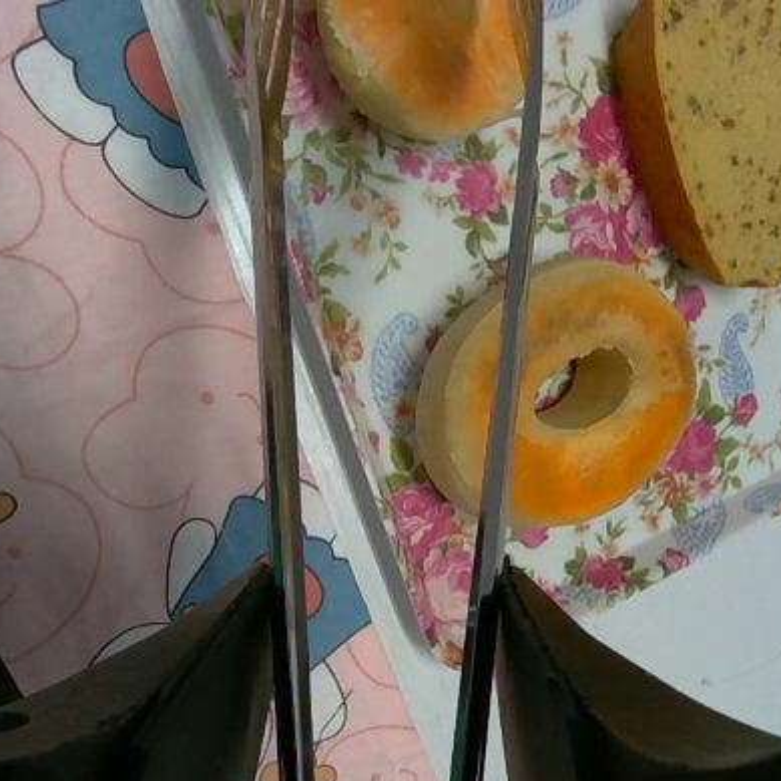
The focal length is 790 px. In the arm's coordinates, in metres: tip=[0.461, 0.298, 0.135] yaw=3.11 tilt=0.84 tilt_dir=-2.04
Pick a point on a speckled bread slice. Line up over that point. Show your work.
Speckled bread slice: pixel (739, 119)
Going straight down, the gripper lands at: (249, 500)
Error right in the picture ≈ 0.162 m
Error up in the picture ≈ 0.126 m
Picture right, in the arm's axes = (cos(yaw), sin(yaw)) = (cos(3.11), sin(3.11)) = (-1.000, 0.032)
Picture up, in the arm's axes = (-sin(yaw), cos(yaw)) = (-0.032, -1.000)
Move = error right * picture right + error up * picture up = 0.162 * (-1.000, 0.032) + 0.126 * (-0.032, -1.000) = (-0.166, -0.121) m
New position = tip + move = (0.461, 0.298) + (-0.166, -0.121) = (0.295, 0.177) m
Distance to move = sqrt((-0.166)^2 + (-0.121)^2) = 0.205 m
Lined up to begin with (within 0.02 m)? 0.205 >= 0.02, so no
